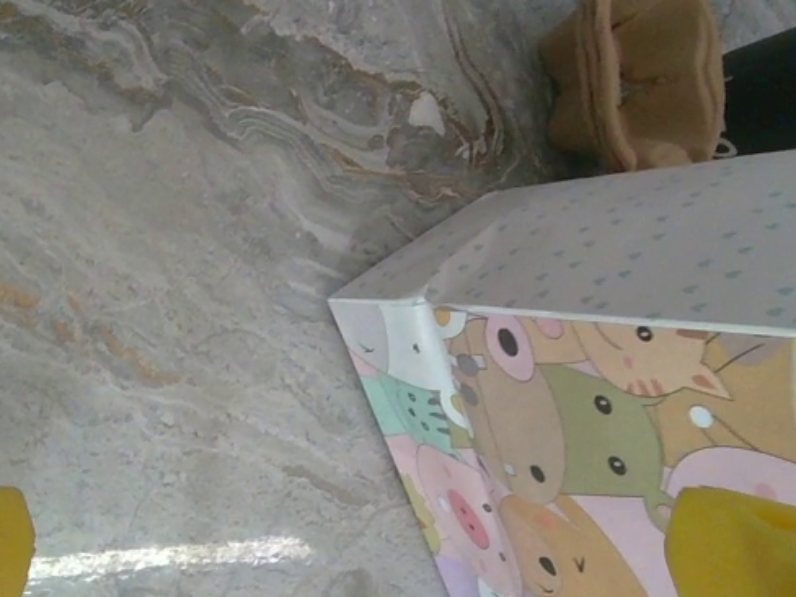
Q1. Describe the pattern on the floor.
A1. The floor has a grey marble-like pattern with wavy brown and white veins.

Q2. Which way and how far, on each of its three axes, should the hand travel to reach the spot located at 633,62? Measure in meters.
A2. Right: 0.158m, then up: 0.030m, then forward: 0.303m

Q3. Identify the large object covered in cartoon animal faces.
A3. It is a box with a printed cartoon design.

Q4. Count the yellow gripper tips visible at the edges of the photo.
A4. Two

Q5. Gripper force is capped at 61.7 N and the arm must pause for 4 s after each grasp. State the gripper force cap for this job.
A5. 61.7 N

